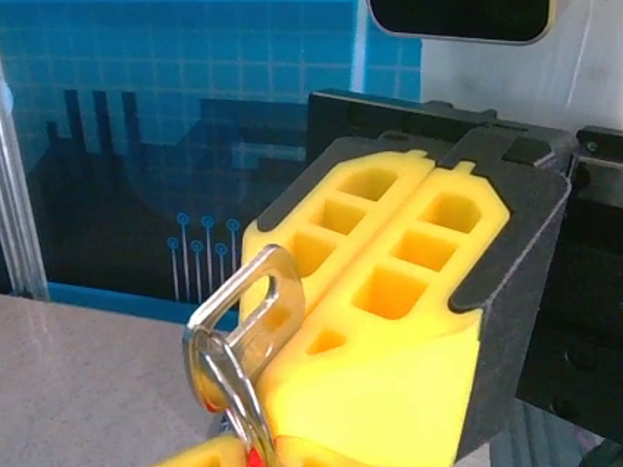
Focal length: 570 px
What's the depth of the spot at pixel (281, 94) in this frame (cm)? 67.7 cm
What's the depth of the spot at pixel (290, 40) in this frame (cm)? 64.9 cm
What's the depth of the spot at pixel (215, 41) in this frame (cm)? 66.7 cm
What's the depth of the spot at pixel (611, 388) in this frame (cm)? 13.5 cm
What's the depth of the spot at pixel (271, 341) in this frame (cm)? 9.1 cm
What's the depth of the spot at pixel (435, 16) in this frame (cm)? 13.0 cm
